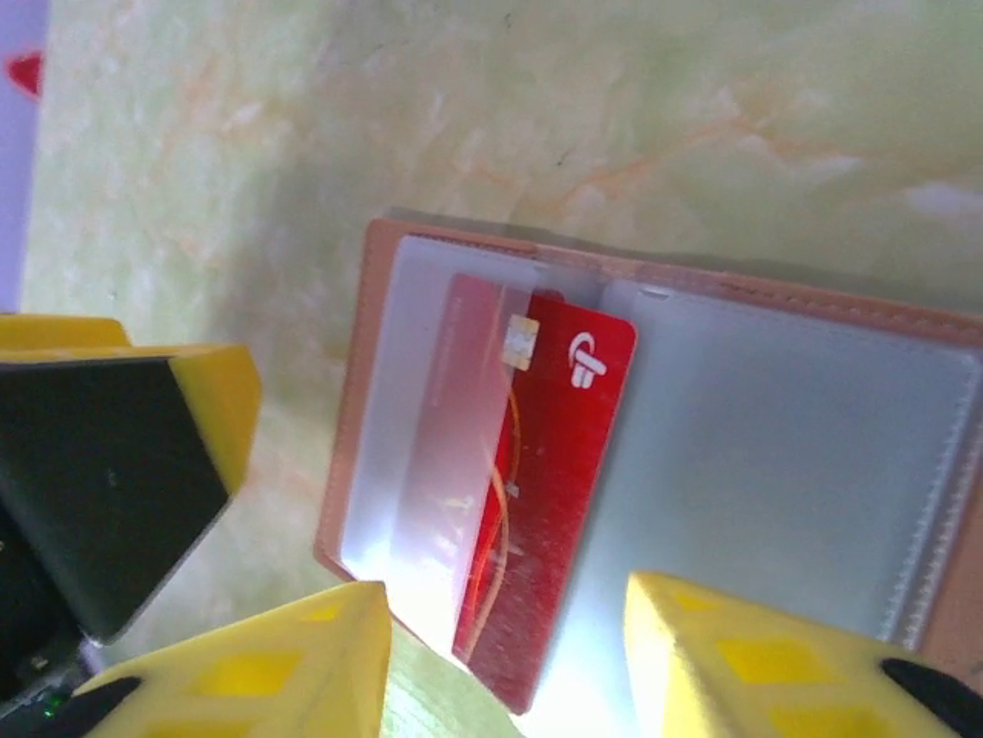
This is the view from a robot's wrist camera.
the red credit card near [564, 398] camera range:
0.12 meters
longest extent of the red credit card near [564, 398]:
0.08 meters
